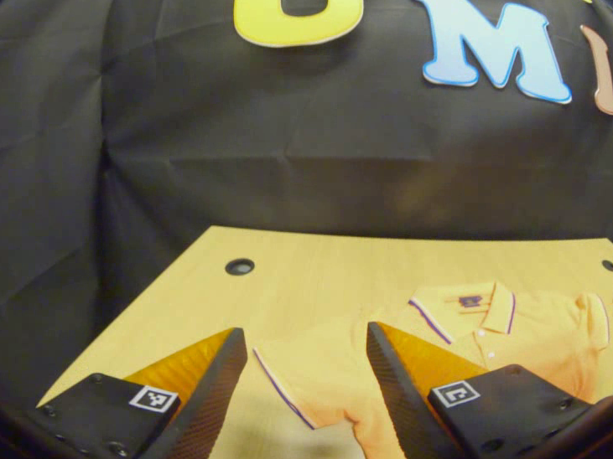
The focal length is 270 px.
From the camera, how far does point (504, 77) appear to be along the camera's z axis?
14.26 inches

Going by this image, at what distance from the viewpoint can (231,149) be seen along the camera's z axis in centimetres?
57.3

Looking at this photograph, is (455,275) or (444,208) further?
(444,208)

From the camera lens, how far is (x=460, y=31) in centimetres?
34.5

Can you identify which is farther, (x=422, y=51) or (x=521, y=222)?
(x=521, y=222)

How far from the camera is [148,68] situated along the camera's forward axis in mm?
522

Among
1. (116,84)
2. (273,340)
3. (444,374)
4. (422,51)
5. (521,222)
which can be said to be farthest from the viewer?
(116,84)

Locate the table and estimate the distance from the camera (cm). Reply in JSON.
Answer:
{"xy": [312, 286], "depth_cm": 41.8}

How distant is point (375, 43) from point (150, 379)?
64.5 cm

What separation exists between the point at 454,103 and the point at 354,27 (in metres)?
0.284

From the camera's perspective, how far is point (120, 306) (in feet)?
2.578

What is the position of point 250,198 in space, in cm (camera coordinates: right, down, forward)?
(-13.2, -8.1, 61.6)

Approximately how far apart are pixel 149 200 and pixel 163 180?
0.332 ft

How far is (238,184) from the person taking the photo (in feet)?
1.992

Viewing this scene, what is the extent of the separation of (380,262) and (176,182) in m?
0.549

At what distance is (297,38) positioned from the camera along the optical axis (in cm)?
44.2

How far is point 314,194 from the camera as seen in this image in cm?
57.7

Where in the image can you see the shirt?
(538, 337)

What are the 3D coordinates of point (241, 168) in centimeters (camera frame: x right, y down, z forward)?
(-14.9, -15.7, 58.8)
